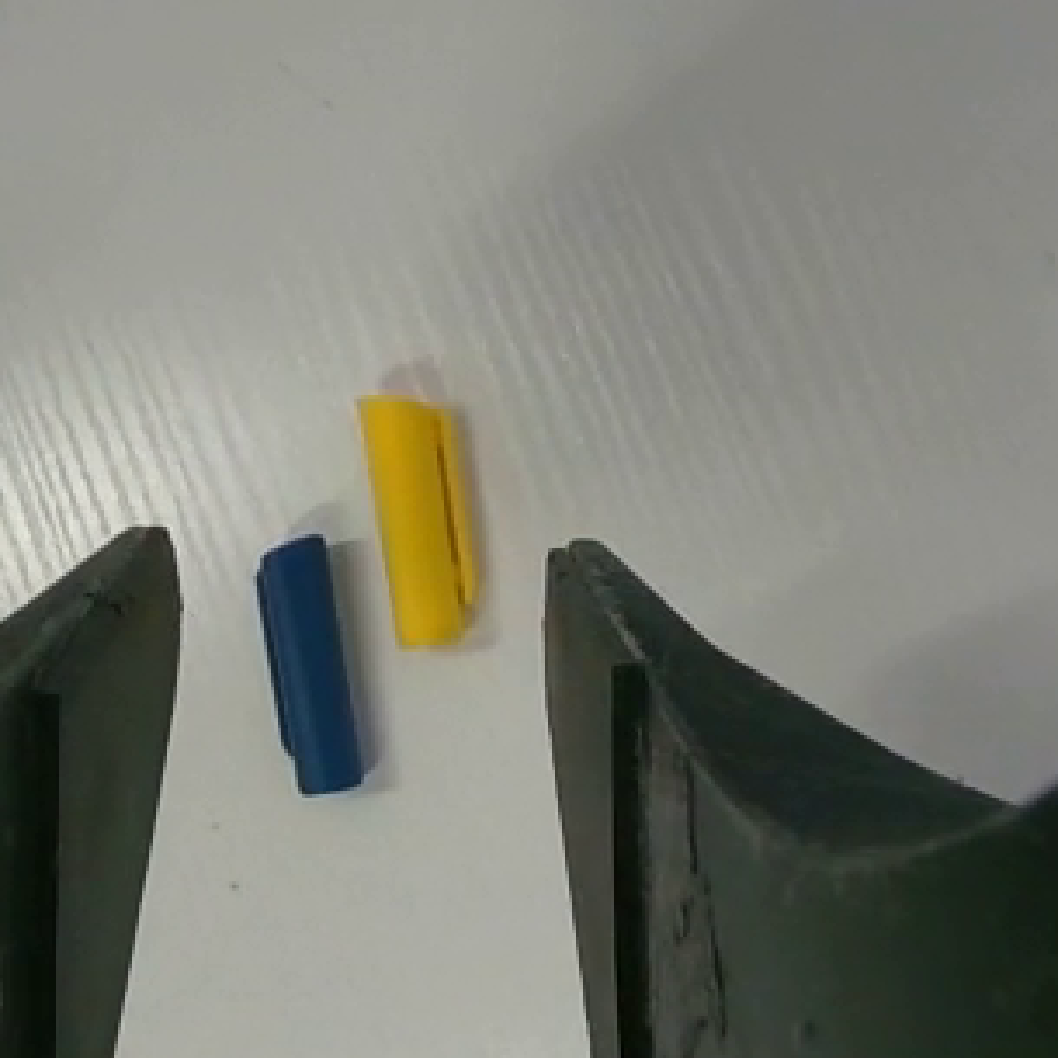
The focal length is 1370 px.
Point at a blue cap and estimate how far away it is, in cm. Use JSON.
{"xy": [310, 664], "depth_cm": 22.5}
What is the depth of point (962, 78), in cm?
21.0
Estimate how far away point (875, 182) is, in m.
0.213
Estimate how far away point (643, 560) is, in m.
0.218
